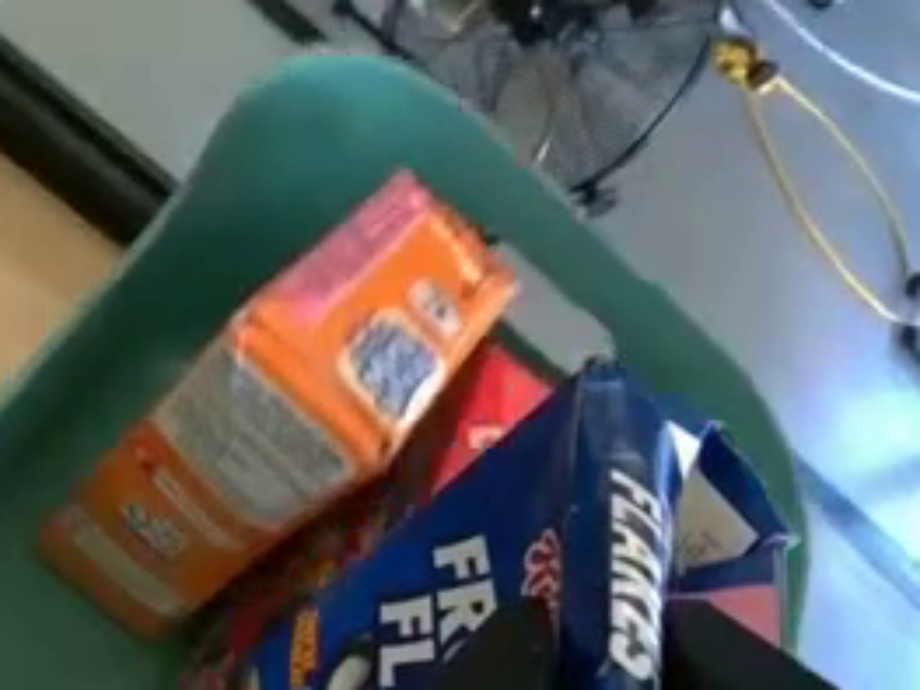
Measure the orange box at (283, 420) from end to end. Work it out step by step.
Actual span ≈ 13.3 cm
Edges: (108, 611), (464, 226)
Span in pixels = √((464 - 108)² + (611 - 226)²) = 524 px
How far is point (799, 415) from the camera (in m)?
2.188
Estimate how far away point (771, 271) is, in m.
2.340
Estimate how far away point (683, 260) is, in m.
2.151
